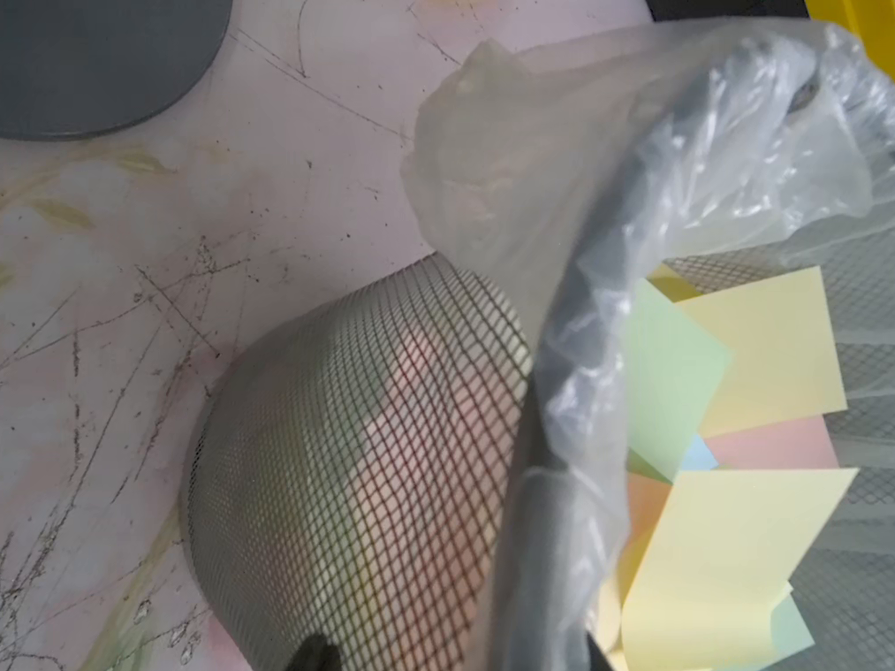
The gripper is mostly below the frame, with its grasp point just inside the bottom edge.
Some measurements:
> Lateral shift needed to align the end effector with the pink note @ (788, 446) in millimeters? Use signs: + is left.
-128
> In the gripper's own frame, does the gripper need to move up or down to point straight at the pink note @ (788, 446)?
down
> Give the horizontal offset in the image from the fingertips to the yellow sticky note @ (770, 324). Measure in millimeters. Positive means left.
-114
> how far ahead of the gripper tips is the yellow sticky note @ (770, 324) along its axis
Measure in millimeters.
125
